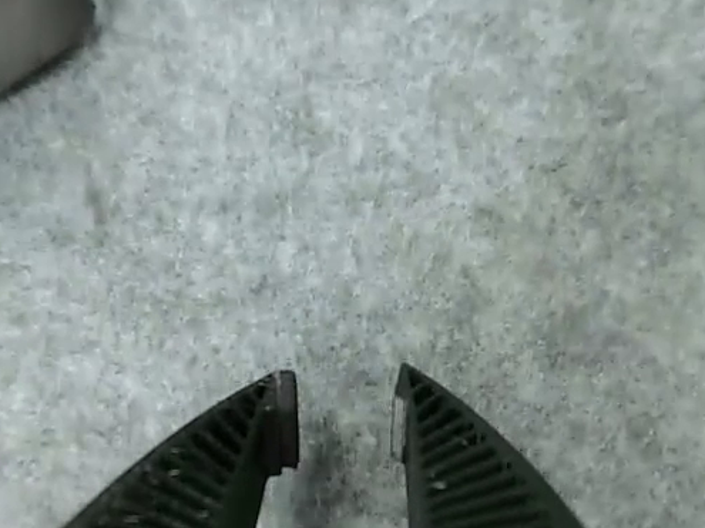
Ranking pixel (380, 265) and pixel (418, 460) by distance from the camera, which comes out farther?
pixel (380, 265)
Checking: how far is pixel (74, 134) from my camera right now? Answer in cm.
14.6 centimetres
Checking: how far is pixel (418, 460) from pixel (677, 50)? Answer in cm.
11.4 centimetres
